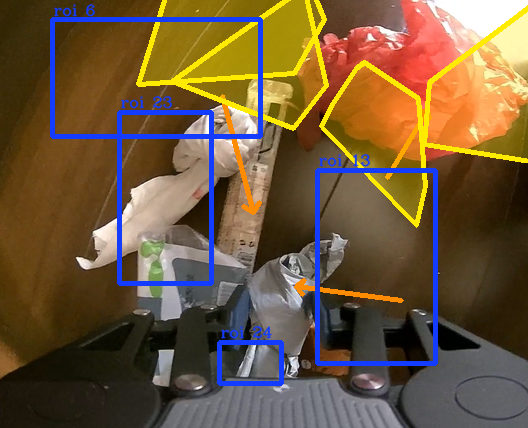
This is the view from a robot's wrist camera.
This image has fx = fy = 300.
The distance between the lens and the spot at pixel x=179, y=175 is 178 millimeters.
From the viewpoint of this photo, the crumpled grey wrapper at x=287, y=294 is 132 millimeters away.
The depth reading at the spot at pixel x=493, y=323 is 171 millimeters.
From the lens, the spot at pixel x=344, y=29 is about 178 millimeters away.
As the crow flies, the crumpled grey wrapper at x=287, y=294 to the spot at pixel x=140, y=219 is 103 millimeters.
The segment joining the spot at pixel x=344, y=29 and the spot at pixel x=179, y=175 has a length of 150 millimeters.
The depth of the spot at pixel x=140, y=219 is 177 millimeters.
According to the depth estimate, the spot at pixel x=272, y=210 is 181 millimeters from the camera.
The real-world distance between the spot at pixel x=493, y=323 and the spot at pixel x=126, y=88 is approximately 317 millimeters.
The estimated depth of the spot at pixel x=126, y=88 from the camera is 179 millimeters.
